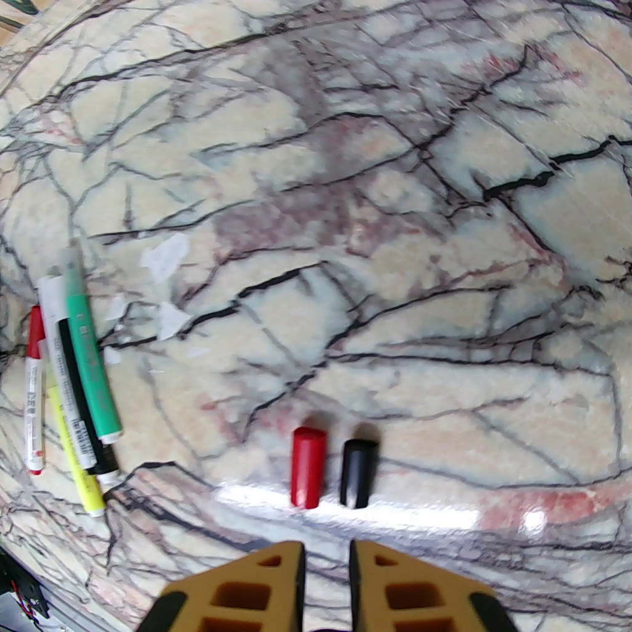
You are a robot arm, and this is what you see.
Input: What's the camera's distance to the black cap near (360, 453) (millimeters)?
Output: approx. 176 millimeters
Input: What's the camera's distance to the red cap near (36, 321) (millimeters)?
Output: approx. 245 millimeters
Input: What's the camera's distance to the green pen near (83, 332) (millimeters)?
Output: approx. 229 millimeters
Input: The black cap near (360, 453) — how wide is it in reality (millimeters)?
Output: approx. 14 millimeters
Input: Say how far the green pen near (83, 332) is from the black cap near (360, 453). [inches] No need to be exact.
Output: approx. 7 inches
